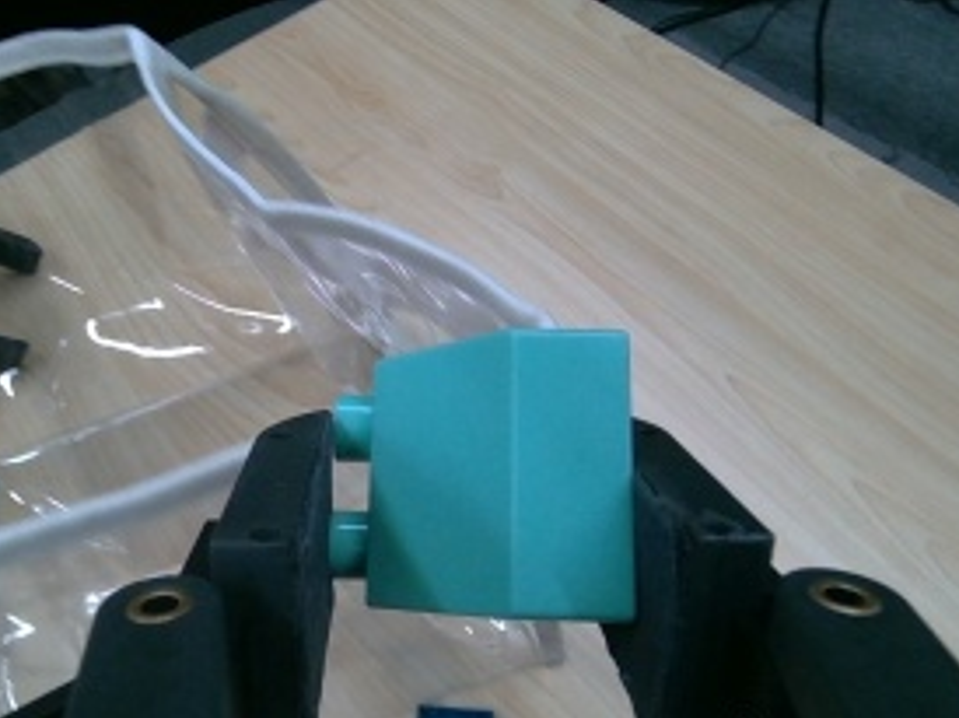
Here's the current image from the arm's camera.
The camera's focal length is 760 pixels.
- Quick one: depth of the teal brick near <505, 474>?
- It's roughly 8.6 cm from the lens.
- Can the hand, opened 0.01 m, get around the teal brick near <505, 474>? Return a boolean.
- False
